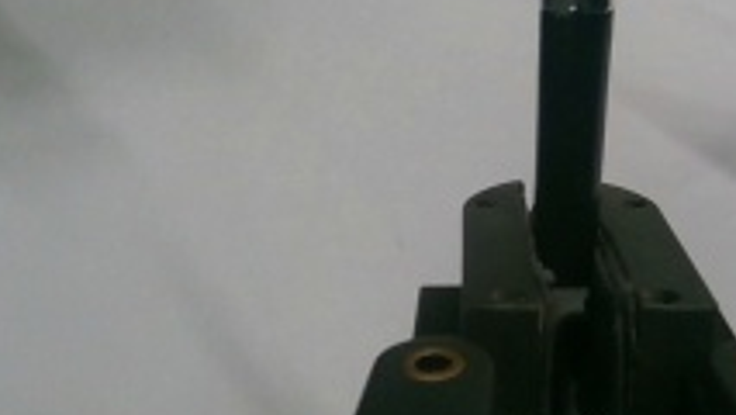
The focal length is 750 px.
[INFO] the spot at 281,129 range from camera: 309 mm.
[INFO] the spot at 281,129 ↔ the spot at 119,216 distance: 68 mm.
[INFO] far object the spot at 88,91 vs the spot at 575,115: The spot at 88,91.
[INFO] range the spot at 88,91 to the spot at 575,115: 303 mm.
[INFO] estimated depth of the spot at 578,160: 85 mm.
